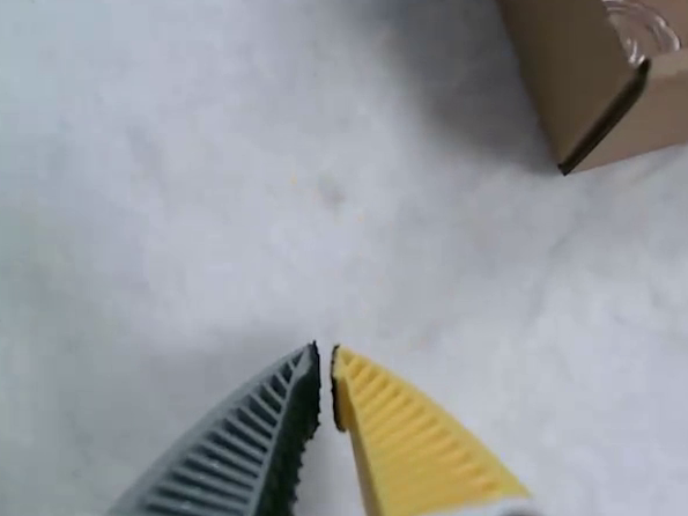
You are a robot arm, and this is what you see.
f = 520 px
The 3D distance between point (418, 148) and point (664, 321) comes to 8.5 centimeters.
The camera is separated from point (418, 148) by 15.8 centimeters.
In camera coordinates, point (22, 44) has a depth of 17.4 centimeters.
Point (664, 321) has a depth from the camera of 14.4 centimeters.
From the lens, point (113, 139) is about 16.6 centimeters away.
